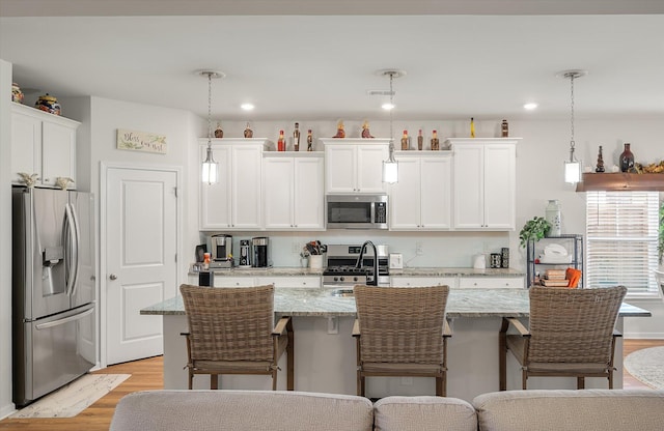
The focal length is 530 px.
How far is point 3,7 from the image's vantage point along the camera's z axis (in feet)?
9.29

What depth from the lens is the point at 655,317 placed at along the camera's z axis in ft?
19.9

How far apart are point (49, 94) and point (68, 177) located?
2.52 feet

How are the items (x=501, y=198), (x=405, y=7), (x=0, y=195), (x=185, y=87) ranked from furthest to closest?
(x=501, y=198)
(x=185, y=87)
(x=0, y=195)
(x=405, y=7)

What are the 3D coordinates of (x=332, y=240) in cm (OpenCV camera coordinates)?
(1, 29, 617)

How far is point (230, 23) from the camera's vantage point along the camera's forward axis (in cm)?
304

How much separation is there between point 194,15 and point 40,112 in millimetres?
2199

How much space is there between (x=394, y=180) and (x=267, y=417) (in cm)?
290

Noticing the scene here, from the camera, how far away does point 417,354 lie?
2756mm

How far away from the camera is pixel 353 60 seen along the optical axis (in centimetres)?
377

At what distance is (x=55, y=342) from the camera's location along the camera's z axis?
4137 mm

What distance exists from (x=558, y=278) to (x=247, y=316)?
4.14 m

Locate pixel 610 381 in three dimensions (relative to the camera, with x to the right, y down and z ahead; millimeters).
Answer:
(1475, 882, 2824)

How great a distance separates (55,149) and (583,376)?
4.29 metres

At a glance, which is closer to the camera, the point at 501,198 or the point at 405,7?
the point at 405,7

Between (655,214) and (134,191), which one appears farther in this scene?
(655,214)

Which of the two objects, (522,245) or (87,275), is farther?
(522,245)

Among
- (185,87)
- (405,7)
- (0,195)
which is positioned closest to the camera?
(405,7)

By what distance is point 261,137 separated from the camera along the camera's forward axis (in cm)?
611

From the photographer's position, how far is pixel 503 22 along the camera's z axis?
302 cm

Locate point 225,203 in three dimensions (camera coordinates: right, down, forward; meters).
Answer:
(-1.16, -0.13, 5.84)

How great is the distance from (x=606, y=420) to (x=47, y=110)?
459 centimetres

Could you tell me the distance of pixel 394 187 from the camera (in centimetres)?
582
